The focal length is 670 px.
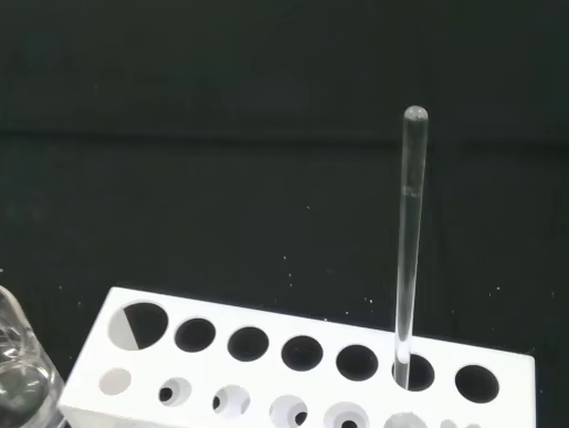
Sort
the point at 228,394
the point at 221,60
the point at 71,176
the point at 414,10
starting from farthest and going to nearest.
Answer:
the point at 414,10 > the point at 221,60 > the point at 71,176 > the point at 228,394

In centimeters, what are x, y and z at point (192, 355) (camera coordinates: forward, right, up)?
(34.4, -4.6, -7.2)

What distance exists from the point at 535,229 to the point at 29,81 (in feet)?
1.517

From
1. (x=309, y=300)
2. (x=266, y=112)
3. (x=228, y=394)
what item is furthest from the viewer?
(x=266, y=112)

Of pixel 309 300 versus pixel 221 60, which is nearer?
pixel 309 300

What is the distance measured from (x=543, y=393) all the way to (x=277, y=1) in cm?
47.8

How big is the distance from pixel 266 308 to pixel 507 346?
0.538ft

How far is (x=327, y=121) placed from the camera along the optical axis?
1.947 feet

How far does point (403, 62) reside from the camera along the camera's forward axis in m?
0.646

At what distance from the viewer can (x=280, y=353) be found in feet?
1.129

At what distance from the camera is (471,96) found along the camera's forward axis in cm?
61.1

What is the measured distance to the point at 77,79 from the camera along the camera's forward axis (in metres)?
0.638

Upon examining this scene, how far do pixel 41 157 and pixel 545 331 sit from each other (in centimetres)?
41.5

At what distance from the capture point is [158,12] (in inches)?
27.76

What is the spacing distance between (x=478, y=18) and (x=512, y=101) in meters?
0.129

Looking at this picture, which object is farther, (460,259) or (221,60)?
(221,60)

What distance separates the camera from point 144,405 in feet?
1.076

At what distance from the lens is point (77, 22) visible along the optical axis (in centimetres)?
69.6

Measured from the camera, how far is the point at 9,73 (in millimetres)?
645

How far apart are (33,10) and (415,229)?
585mm

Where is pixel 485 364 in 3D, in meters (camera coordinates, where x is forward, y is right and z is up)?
(0.336, 0.101, -0.076)

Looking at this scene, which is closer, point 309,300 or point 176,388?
point 176,388

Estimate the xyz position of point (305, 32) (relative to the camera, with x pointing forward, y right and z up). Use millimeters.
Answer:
(680, 21, 181)
